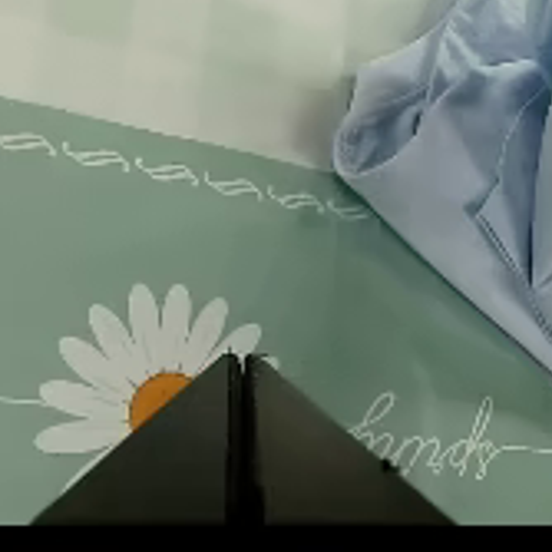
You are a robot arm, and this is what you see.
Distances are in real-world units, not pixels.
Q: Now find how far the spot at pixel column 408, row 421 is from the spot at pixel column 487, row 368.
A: Around 6.0 cm.
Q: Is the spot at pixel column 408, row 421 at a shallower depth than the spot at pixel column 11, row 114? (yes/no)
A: No.
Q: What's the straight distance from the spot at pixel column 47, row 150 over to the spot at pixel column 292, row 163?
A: About 12.2 cm, straight-line.
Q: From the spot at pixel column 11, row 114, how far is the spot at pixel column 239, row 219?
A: Around 11.5 cm, point to point.
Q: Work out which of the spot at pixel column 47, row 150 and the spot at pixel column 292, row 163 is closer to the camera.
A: The spot at pixel column 47, row 150, it seems.
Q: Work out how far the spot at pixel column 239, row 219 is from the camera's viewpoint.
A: Depth: 38.4 cm.
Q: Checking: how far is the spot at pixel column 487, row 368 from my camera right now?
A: 43.9 cm or so.
